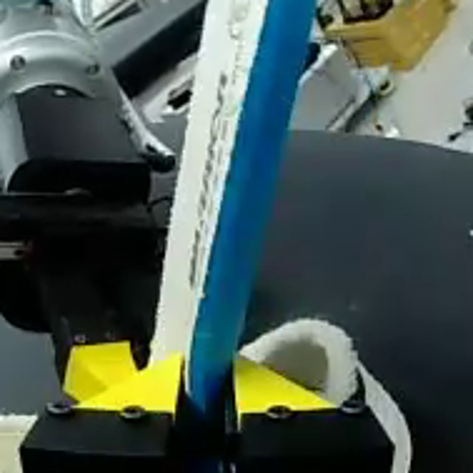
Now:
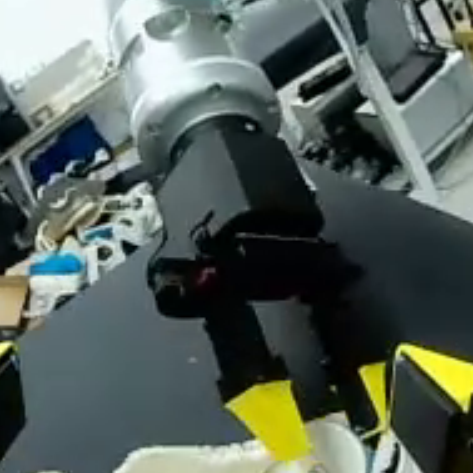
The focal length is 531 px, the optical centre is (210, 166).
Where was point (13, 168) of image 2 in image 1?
out of view
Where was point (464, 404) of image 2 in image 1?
on the gripper
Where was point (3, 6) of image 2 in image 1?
out of view
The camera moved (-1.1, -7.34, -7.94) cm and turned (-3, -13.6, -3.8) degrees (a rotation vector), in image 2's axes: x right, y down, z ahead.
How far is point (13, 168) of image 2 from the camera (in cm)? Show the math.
Same point in image 1: out of view, so can't triangulate
Depth by eye ≈ 423.6 cm
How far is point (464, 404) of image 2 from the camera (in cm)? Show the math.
Same point in image 1: it moves with the camera, so can't triangulate
Depth by eye ≈ 7.5 cm
